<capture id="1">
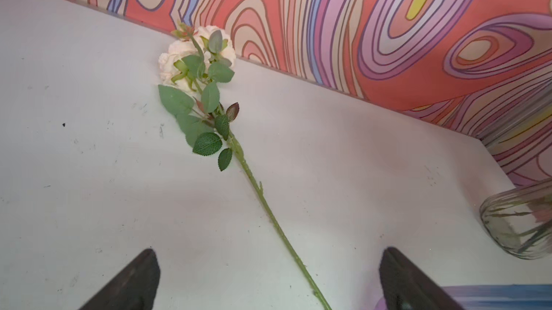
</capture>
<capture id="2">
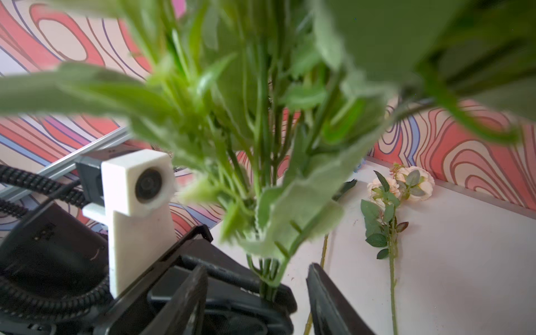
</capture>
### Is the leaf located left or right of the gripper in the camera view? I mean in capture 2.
Right.

